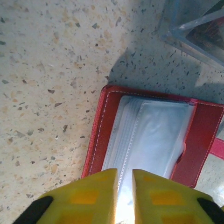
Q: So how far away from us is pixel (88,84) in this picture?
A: About 9.7 cm
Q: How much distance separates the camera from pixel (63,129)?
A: About 9.8 cm
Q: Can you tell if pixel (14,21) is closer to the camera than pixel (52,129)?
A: Yes
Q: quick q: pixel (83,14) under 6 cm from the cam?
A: No
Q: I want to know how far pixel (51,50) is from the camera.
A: About 8.1 cm
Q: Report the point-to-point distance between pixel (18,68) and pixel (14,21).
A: About 1.7 cm
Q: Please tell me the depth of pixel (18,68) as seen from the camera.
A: About 7.6 cm
